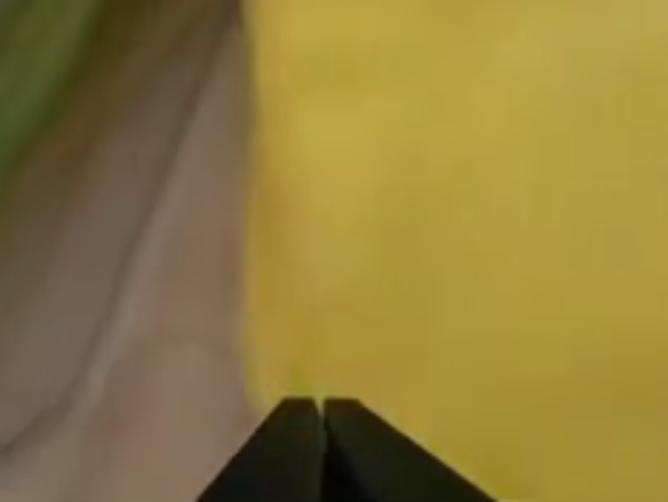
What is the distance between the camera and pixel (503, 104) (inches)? Pixel (503, 104) sits about 6.2in away.
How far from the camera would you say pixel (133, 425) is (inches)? About 5.7in.
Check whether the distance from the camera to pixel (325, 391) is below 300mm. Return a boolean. true
